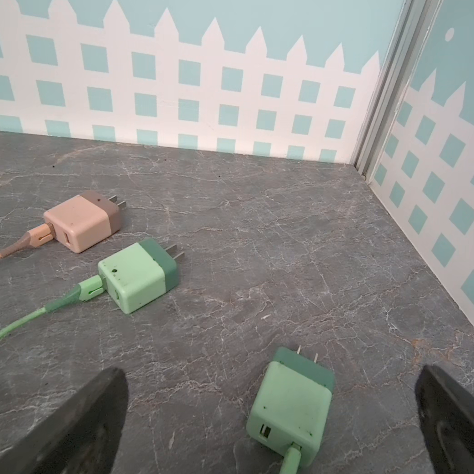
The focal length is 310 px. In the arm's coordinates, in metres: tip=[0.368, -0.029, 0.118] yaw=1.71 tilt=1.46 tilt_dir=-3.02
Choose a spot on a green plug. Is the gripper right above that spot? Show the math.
Green plug: at (293, 398)
Spot straight below the gripper: below the picture
Offset right in the picture ~ 0.028 m
Offset up in the picture ~ 0.041 m
Picture right, in the arm's axes = (cos(yaw), sin(yaw)) = (cos(1.71), sin(1.71)) = (-0.139, 0.990)
Picture up, in the arm's axes = (-sin(yaw), cos(yaw)) = (-0.990, -0.139)
Move = offset right * picture right + offset up * picture up = 0.028 * (-0.139, 0.990) + 0.041 * (-0.990, -0.139) = (-0.044, 0.022) m
Target = tip + move = (0.368, -0.029) + (-0.044, 0.022) = (0.324, -0.007) m
Distance to move = sqrt((-0.044)**2 + 0.022**2) = 0.049 m
Lined up (within 0.02 m)? 0.049 >= 0.02, so no
